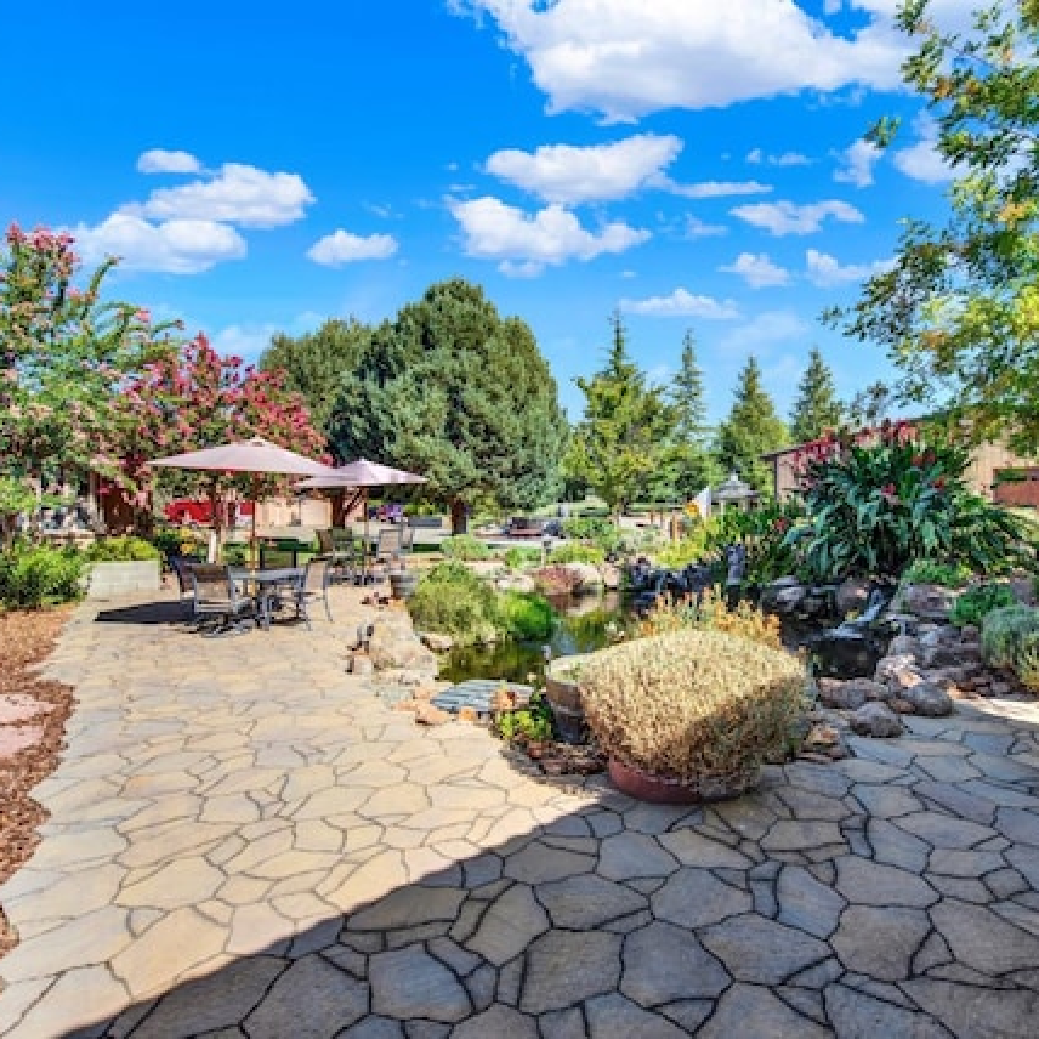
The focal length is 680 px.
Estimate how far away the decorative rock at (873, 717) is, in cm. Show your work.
Edge pixels: (848, 720), (902, 721)
Actual size: about 34.3 cm
Size in the image = sqrt((902 - 848)^2 + (721 - 720)^2) = 54 px
Depth = focal length * actual size / size in the image = 680 * 34.3 / 54 = 431.9 cm
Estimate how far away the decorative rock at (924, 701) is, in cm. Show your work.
Edge pixels: (903, 698), (952, 698)
Actual size: about 34.4 cm
Size in the image = 952 - 903 = 49 px
Depth = focal length * actual size / size in the image = 680 * 34.4 / 49 = 477.4 cm
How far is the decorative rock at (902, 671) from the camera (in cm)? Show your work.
Edge pixels: (874, 679), (925, 679)
Actual size: about 41.2 cm
Size in the image = 925 - 874 = 51 px
Depth = focal length * actual size / size in the image = 680 * 41.2 / 51 = 549.3 cm
